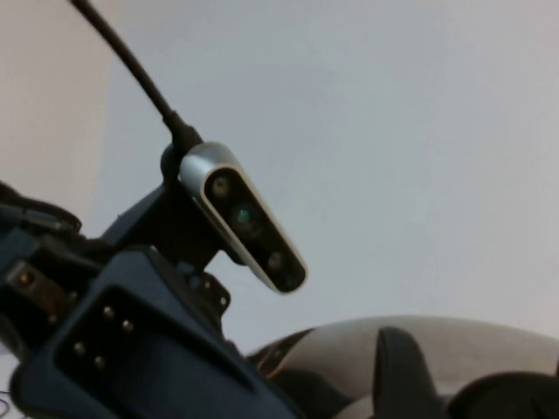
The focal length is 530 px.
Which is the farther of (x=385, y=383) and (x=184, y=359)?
(x=184, y=359)

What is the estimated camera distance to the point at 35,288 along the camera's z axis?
144 millimetres

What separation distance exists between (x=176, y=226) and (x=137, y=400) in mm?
111

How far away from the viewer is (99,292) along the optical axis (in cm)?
13.5

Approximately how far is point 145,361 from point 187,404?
15mm

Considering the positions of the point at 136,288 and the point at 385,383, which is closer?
the point at 385,383

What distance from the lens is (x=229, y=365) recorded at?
4.78 inches

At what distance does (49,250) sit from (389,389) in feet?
0.337

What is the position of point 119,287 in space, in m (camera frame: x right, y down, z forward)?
(-0.040, 0.017, 0.133)

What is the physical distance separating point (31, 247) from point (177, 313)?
4.9 cm

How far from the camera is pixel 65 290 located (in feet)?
0.497

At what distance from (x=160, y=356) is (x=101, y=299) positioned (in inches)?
0.85

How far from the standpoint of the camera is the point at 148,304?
0.130 m

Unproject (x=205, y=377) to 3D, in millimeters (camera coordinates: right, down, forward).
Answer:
(-17, 36, 123)

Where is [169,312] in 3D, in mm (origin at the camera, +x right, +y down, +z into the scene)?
(-26, 22, 129)

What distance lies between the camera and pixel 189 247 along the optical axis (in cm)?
23.6

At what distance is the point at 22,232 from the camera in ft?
0.489

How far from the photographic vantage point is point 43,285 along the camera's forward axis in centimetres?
14.6

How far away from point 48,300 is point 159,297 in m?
0.037

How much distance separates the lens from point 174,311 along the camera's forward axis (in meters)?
0.128
